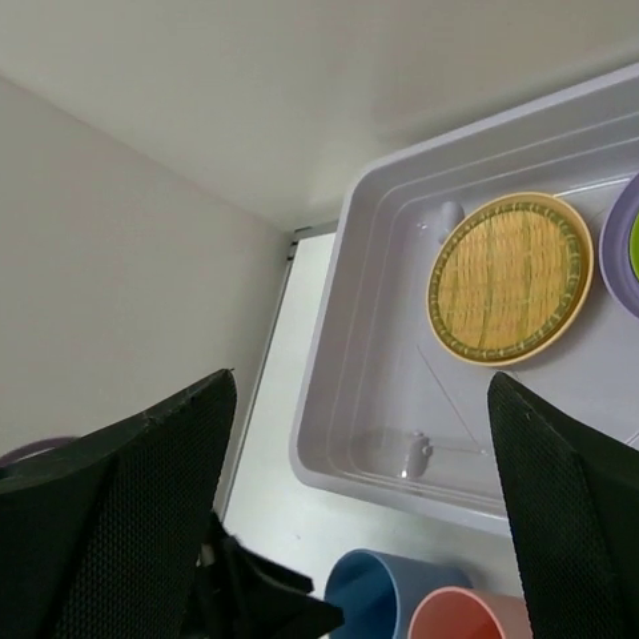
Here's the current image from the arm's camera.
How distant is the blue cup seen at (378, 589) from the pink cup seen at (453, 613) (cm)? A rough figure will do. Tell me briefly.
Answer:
Around 10 centimetres, point to point.
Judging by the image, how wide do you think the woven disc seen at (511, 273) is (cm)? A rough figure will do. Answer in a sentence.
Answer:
It's about 20 centimetres across.
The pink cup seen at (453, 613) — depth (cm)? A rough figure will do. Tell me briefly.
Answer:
Estimated at 40 centimetres.
